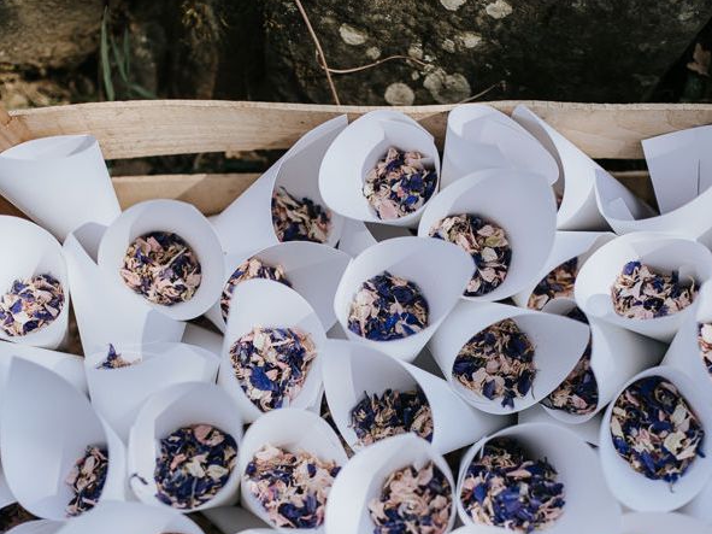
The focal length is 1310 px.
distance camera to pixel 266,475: 70.3 centimeters
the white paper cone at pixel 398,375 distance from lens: 71.1 centimeters
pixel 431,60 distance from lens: 82.5 centimeters
